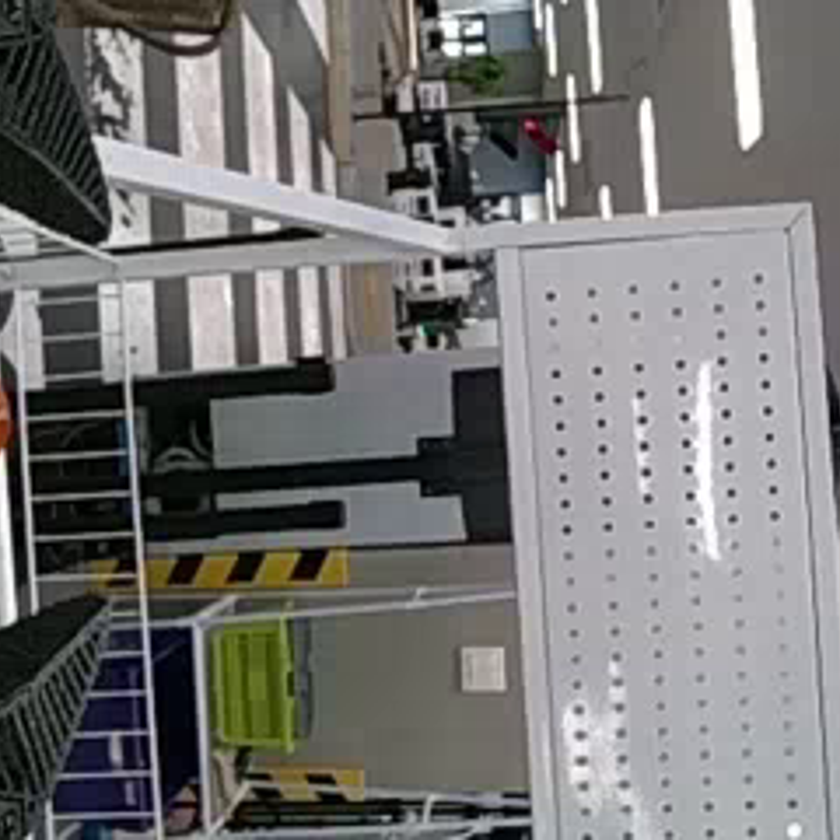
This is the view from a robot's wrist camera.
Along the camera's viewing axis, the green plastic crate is 72.4 in out.
